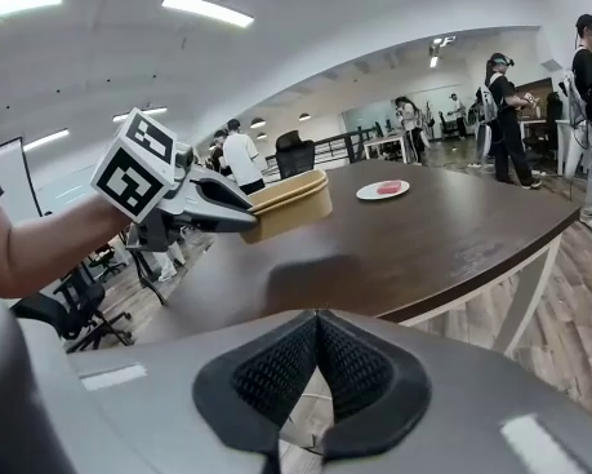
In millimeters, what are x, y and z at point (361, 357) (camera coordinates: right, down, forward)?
(27, 53, 76)

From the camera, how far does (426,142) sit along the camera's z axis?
3173 millimetres

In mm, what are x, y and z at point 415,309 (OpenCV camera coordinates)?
(140, 91, 205)

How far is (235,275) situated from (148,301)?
2627 millimetres

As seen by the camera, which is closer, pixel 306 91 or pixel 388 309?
pixel 388 309

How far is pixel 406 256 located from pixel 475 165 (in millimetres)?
3975

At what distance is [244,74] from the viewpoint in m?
3.11

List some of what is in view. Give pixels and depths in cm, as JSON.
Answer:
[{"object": "container", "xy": [289, 202], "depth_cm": 26.0}]

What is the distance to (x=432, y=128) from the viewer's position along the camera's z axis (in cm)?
419.4

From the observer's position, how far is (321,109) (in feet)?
13.85

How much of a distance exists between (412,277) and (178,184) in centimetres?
31.0

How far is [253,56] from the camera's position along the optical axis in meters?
2.80

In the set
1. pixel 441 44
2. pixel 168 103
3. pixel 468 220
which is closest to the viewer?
pixel 468 220

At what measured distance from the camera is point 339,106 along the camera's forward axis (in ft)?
13.51

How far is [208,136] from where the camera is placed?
14.360 feet

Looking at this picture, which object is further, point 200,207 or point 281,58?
point 281,58

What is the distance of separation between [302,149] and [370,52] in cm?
222.9

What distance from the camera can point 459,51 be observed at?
265.1 centimetres
